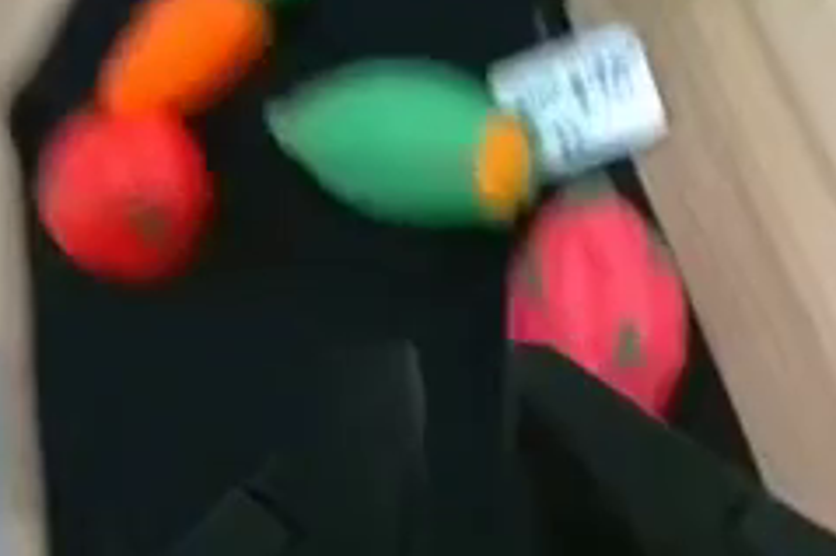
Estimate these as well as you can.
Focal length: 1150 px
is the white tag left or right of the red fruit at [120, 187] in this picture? right
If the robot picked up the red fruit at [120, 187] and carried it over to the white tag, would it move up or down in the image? up
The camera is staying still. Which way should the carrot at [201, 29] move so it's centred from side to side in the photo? right
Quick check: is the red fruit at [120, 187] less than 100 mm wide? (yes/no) yes
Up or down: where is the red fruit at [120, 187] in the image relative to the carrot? down
